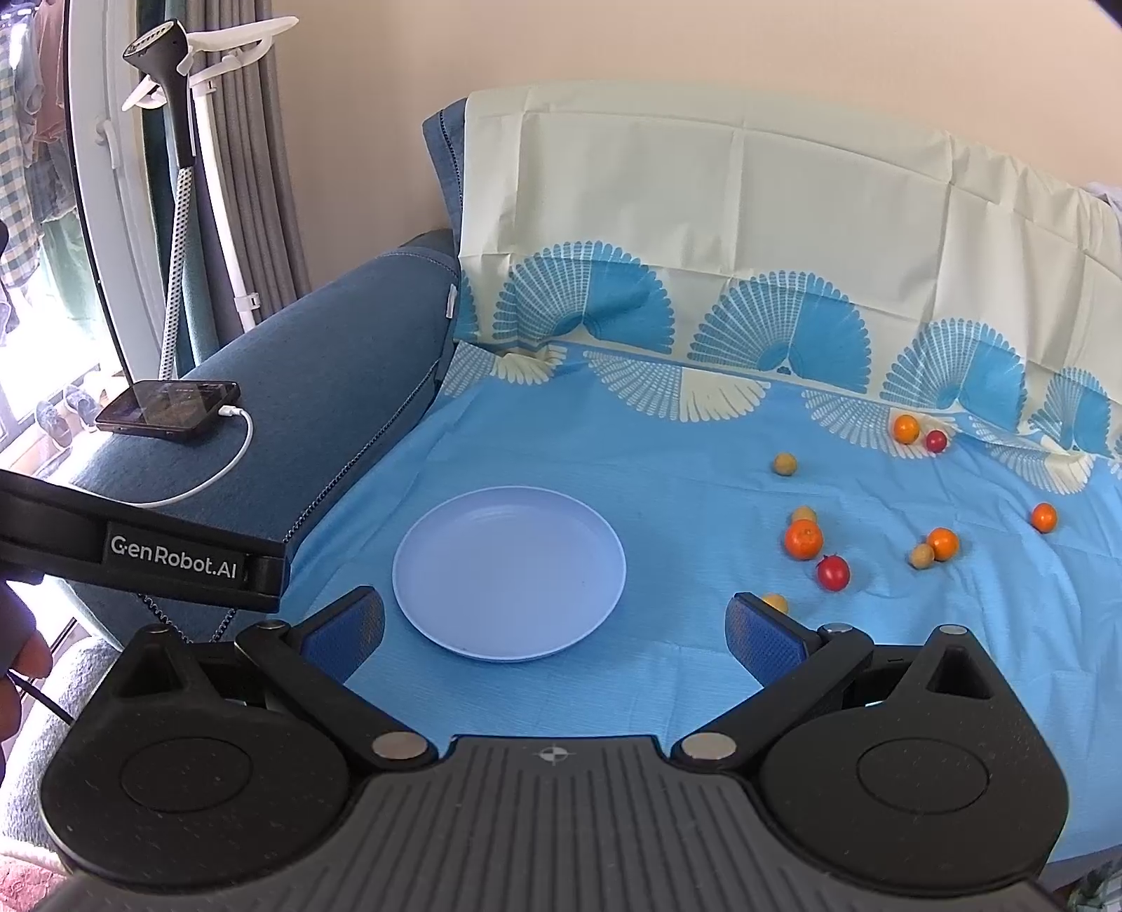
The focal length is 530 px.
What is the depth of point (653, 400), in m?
0.66
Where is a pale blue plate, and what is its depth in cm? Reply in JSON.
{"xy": [509, 572], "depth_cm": 44.2}
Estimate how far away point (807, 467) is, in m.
0.55
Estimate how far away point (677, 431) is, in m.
0.61
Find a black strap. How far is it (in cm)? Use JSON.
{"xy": [179, 562], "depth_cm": 11.6}
